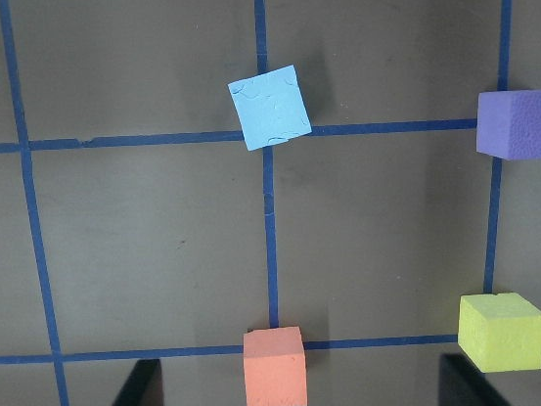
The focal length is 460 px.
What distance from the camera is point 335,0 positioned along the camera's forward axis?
0.430 meters

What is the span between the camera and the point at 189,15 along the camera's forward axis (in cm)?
43.0

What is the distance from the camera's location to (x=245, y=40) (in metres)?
0.436

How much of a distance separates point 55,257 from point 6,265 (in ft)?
0.176

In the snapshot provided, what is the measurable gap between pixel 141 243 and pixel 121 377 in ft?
0.530

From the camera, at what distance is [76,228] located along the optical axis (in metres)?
0.472

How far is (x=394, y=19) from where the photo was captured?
0.436 meters

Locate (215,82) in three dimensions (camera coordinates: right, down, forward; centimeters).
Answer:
(-5.4, -11.8, 44.4)

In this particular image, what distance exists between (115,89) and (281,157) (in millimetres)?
175

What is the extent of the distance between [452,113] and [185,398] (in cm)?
42.4

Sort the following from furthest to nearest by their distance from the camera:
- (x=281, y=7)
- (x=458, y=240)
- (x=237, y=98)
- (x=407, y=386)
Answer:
(x=407, y=386)
(x=458, y=240)
(x=281, y=7)
(x=237, y=98)

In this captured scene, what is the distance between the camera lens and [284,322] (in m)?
0.502

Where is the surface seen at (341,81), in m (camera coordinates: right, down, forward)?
(0.070, -0.119, 0.447)

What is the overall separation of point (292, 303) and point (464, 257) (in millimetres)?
191

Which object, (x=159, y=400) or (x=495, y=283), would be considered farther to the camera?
(x=495, y=283)

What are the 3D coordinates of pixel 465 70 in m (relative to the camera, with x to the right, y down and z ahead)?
(0.191, -0.129, 0.448)

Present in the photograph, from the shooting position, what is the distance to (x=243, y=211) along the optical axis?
47.4 cm

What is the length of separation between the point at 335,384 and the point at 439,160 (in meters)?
0.275

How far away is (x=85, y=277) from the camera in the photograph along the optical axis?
48.4 centimetres

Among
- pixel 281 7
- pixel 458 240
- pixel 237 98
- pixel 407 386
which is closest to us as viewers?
pixel 237 98

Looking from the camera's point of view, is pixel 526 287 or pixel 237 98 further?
pixel 526 287

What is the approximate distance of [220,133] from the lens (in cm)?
45.5

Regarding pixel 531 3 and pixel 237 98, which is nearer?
pixel 237 98
